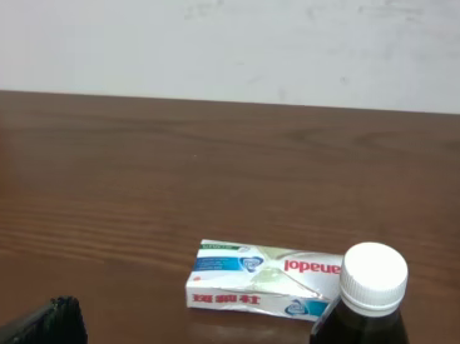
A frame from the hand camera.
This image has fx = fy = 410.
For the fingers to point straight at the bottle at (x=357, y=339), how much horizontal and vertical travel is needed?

43 mm to the right and 84 mm down.

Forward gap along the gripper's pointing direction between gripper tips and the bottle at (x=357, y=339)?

67 mm.

